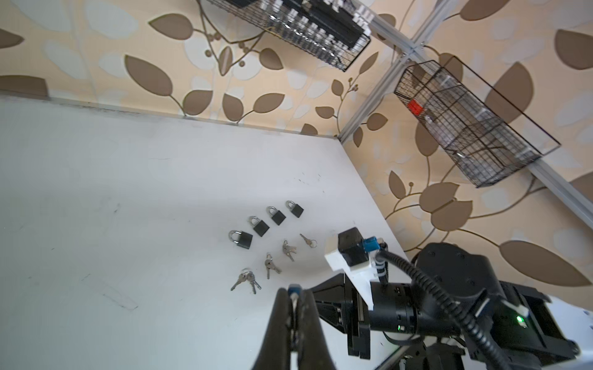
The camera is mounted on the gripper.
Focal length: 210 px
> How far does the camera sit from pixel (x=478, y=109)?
Seen from the camera, pixel (x=478, y=109) lies at a depth of 58.3 centimetres.
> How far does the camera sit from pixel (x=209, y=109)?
Seen from the camera, pixel (x=209, y=109) lies at a depth of 65.0 centimetres.
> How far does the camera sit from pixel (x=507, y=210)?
Seen from the camera, pixel (x=507, y=210) lies at a depth of 56.6 centimetres.
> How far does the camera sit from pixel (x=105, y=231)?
Seen from the camera, pixel (x=105, y=231) lies at a depth of 37.0 centimetres.
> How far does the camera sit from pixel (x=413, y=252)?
Seen from the camera, pixel (x=413, y=252) lies at a depth of 77.3 centimetres.
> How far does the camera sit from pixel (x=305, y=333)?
Seen from the camera, pixel (x=305, y=333) lies at a depth of 6.7 centimetres.
